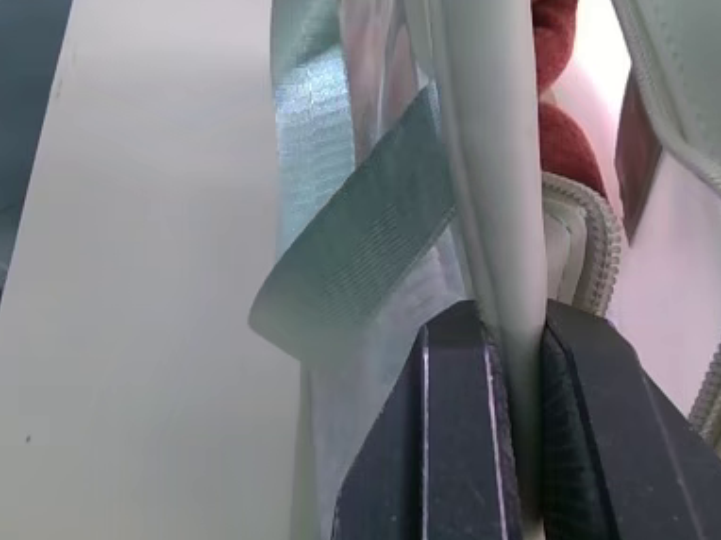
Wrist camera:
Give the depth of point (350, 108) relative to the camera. Around 7.4 inches.
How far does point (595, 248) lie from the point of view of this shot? Around 4.2 inches.
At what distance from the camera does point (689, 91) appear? Around 4.3 inches.
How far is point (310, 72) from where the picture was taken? Around 8.4 inches.
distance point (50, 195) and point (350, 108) Around 5.0 inches.
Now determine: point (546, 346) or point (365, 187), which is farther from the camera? Point (365, 187).
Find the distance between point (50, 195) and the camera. Around 10.4 inches.
